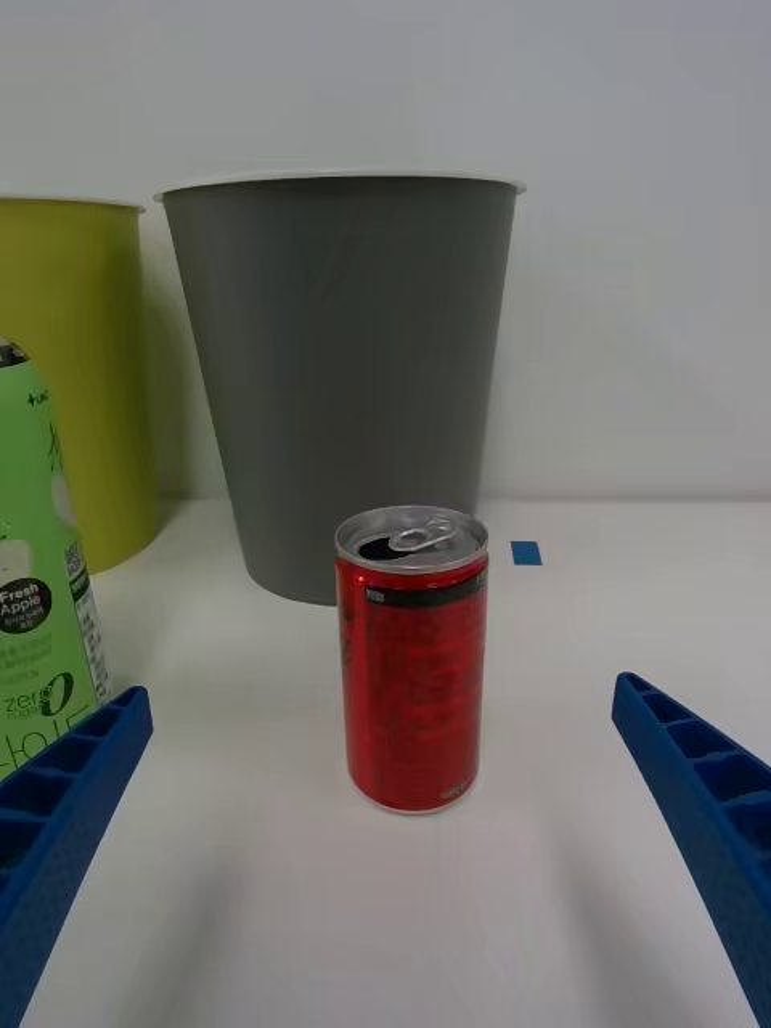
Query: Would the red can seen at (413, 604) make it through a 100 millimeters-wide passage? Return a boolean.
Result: True
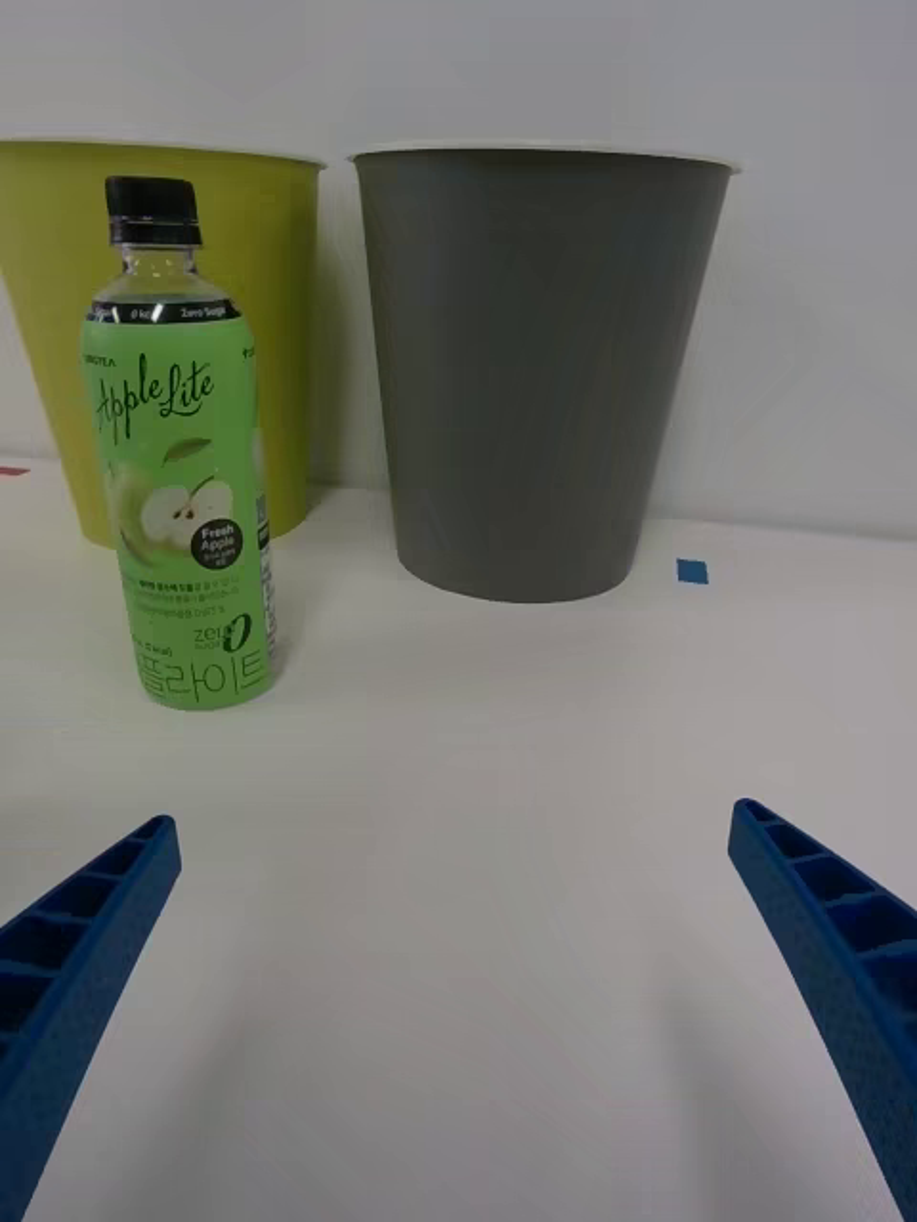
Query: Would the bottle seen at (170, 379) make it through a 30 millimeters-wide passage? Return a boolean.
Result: False
